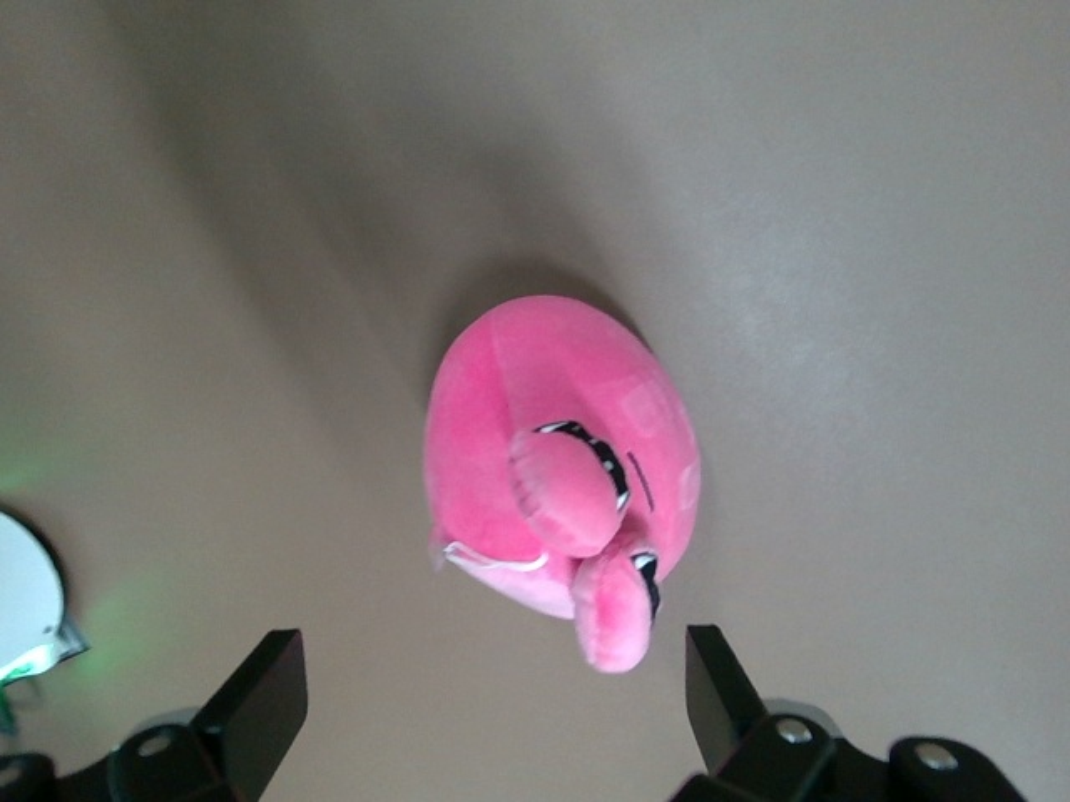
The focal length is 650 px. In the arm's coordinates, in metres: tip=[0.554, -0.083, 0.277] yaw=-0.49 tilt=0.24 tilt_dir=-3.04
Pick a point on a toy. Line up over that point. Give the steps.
Toy: pixel (562, 468)
Where the gripper would land: (552, 507)
Offset right in the image ≈ 0.002 m
Offset up in the image ≈ 0.013 m
Image right, in the arm's axes = (cos(yaw), sin(yaw)) = (cos(-0.49), sin(-0.49)) = (0.882, -0.471)
Image up, in the arm's axes = (-sin(yaw), cos(yaw)) = (0.471, 0.882)
Move = offset right × image right + offset up × image up = 0.002 × (0.882, -0.471) + 0.013 × (0.471, 0.882) = (0.008, 0.011) m
Goal = tip + move = (0.554, -0.083) + (0.008, 0.011) = (0.562, -0.072) m
Length of the move = √(0.008² + 0.011²) = 0.014 m
Lined up before the move (within 0.02 m)? 0.014 < 0.02, so yes
